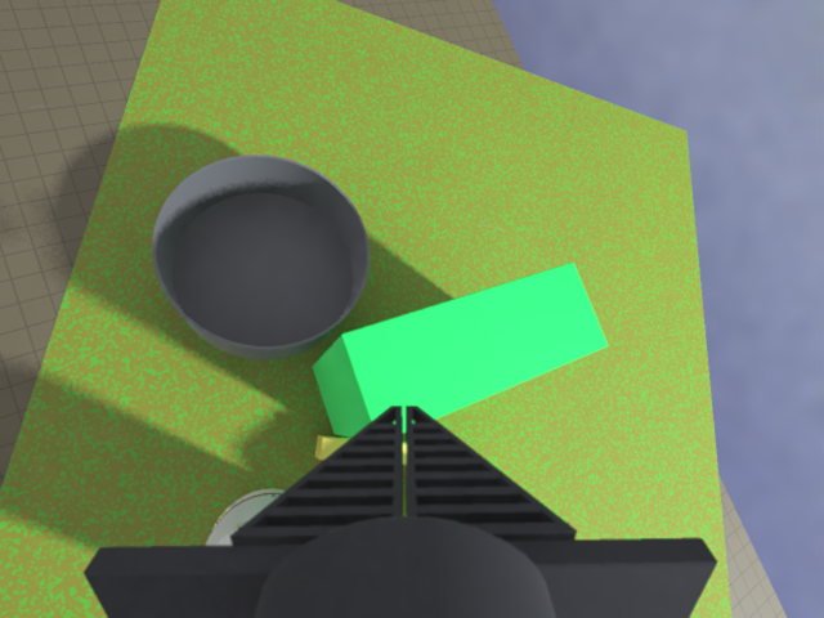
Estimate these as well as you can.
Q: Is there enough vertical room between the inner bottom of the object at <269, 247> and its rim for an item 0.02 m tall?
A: Yes
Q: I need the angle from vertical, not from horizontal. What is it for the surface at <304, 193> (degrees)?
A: About 1 deg
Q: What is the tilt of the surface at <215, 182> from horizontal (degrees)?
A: About 90 deg
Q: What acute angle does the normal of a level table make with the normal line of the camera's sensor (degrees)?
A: About 23 deg
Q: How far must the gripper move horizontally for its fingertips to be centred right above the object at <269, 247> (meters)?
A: About 0.09 m
